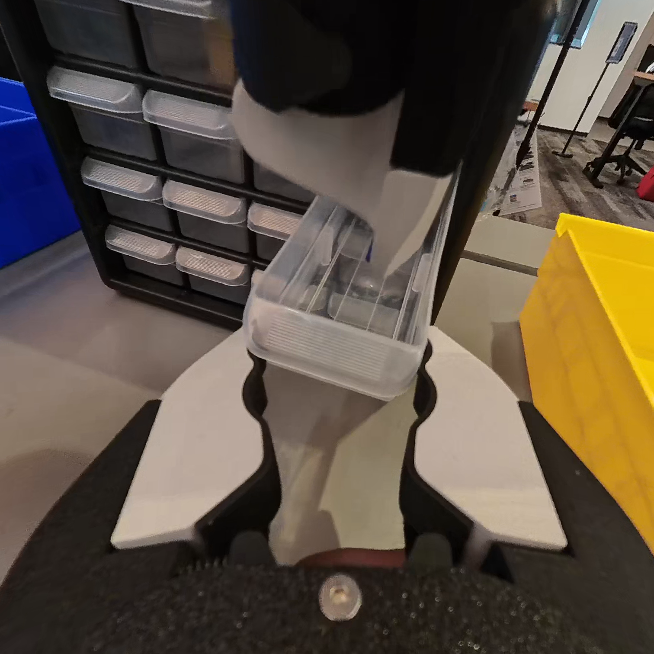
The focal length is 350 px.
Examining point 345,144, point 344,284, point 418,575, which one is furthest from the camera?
point 344,284

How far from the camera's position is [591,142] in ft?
15.97

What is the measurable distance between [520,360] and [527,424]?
0.25 metres

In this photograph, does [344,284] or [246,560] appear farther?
[344,284]

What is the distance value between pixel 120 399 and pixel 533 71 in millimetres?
275

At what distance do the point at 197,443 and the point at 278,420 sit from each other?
15.6 cm

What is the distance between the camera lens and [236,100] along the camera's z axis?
95 mm

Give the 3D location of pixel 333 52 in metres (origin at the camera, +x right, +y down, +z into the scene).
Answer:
(0.002, -0.048, 0.066)

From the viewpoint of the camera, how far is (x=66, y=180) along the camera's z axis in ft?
0.82

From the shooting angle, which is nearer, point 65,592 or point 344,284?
point 65,592

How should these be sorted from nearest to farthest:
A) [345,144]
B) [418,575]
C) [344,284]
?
[418,575], [345,144], [344,284]

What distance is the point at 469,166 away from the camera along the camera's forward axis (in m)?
0.17

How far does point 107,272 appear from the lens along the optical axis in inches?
11.44

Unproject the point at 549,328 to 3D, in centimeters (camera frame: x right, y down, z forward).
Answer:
(17.3, 0.3, 26.1)

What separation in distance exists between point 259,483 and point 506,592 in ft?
0.15

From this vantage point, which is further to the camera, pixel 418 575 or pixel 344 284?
pixel 344 284

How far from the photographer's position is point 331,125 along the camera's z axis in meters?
0.09

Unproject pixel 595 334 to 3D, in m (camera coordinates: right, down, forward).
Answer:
(0.152, 0.005, 0.189)

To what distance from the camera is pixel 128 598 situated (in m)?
0.05

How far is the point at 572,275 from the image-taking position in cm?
23.6

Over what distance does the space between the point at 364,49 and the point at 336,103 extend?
0.01 meters

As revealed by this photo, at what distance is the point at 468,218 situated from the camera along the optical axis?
0.592 feet

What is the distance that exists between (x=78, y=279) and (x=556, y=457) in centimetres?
37.2
